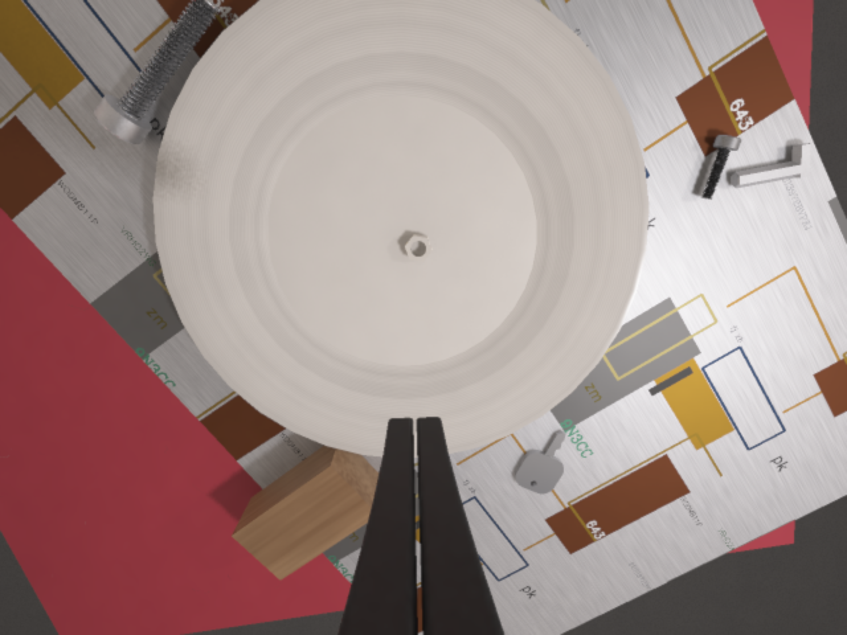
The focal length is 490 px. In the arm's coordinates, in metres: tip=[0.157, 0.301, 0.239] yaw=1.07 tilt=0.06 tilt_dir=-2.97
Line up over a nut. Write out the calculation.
Nut: at (418, 255)
Spot straight below the gripper: (422, 276)
Gap right in the image ≈ -0.001 m
Gap up in the image ≈ 0.013 m
Image right, in the arm's axes = (cos(yaw), sin(yaw)) = (cos(1.07), sin(1.07)) = (0.480, 0.877)
Image up, in the arm's axes = (-sin(yaw), cos(yaw)) = (-0.877, 0.480)
Move = gap right × image right + gap up × image up = -0.001 × (0.480, 0.877) + 0.013 × (-0.877, 0.480) = (-0.012, 0.005) m
New position = tip + move = (0.157, 0.301) + (-0.012, 0.005) = (0.145, 0.306) m
Distance to move = √((-0.012)² + 0.005²) = 0.013 m
Lined up before the move (within 0.02 m)? 0.013 < 0.02, so yes
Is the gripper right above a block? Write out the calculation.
Block: at (307, 509)
Spot straight below the gripper: (422, 276)
Gap right in the image ≈ -0.069 m
Gap up in the image ≈ -0.129 m
Image right, in the arm's axes = (cos(yaw), sin(yaw)) = (cos(1.07), sin(1.07)) = (0.480, 0.877)
Image up, in the arm's axes = (-sin(yaw), cos(yaw)) = (-0.877, 0.480)
Move = gap right × image right + gap up × image up = -0.069 × (0.480, 0.877) + (-0.129) × (-0.877, 0.480) = (0.080, -0.122) m
New position = tip + move = (0.157, 0.301) + (0.080, -0.122) = (0.237, 0.179) m
Distance to move = √(0.080² + (-0.122)²) = 0.146 m
Lined up (within 0.02 m)? 0.146 ≥ 0.02, so no
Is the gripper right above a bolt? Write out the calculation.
Bolt: at (154, 76)
Spot straight below the gripper: (422, 276)
Gap right in the image ≈ -0.123 m
Gap up in the image ≈ 0.102 m
Image right, in the arm's axes = (cos(yaw), sin(yaw)) = (cos(1.07), sin(1.07)) = (0.480, 0.877)
Image up, in the arm's axes = (-sin(yaw), cos(yaw)) = (-0.877, 0.480)
Move = gap right × image right + gap up × image up = -0.123 × (0.480, 0.877) + 0.102 × (-0.877, 0.480) = (-0.148, -0.059) m
New position = tip + move = (0.157, 0.301) + (-0.148, -0.059) = (0.009, 0.242) m
Distance to move = √((-0.148)² + (-0.059)²) = 0.159 m
Lined up (within 0.02 m)? 0.159 ≥ 0.02, so no
